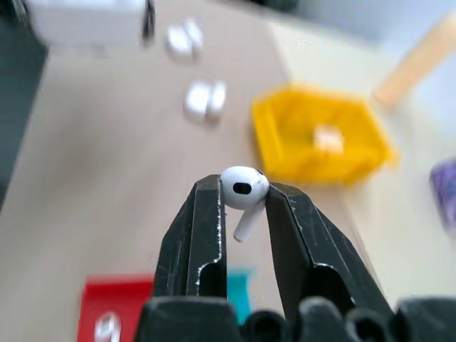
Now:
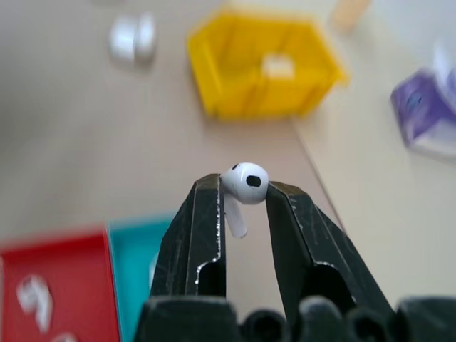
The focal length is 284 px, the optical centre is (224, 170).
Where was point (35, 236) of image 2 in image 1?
[110, 271]
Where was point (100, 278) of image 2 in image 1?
hidden
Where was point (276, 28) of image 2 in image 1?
[332, 106]
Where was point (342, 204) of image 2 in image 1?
[385, 278]
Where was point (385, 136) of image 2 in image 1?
[425, 215]
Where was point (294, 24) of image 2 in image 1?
[348, 104]
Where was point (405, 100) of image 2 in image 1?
[446, 183]
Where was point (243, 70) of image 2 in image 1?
[296, 137]
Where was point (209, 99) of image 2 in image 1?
[270, 163]
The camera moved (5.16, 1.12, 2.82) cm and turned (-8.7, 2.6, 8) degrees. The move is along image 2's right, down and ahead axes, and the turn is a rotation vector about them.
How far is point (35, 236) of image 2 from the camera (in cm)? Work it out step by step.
Match in image 1: (110, 271)
Lens distortion: small
Corrected for the turn = (110, 271) rotated by (8.7, -2.6, -8) degrees = (112, 241)
Parallax in x = 112 - 35 = 77 px
Pixels from centre = 112 - 224 = -112 px
Depth = (focal length * move right - pixels from centre * move ahead) / parallax = (284 * 5.16 - (-112) * 2.82) / 77 = (1465.44 - (-315.84)) / 77 = 1781.28 / 77 = 23.1 cm
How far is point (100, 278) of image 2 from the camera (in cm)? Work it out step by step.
Match in image 1: hidden, so can't triangulate
Estimated depth: about 21.9 cm
